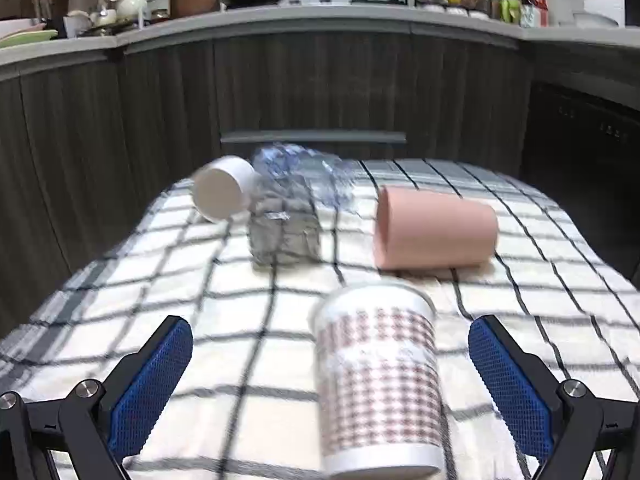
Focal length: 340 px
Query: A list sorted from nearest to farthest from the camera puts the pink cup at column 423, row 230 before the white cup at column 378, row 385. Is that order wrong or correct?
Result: Wrong
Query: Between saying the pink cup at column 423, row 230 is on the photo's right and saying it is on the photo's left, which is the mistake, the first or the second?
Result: The second
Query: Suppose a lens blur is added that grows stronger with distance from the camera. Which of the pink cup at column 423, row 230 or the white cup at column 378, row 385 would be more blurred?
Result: The pink cup
